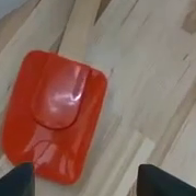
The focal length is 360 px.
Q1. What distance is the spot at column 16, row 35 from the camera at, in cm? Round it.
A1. 26 centimetres

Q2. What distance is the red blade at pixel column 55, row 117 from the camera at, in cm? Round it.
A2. 24 centimetres

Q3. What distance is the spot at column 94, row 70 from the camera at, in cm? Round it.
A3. 26 centimetres

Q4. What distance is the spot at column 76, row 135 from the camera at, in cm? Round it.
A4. 24 centimetres

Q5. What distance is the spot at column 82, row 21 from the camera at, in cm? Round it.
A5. 28 centimetres

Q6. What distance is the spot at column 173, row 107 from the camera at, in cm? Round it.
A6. 28 centimetres

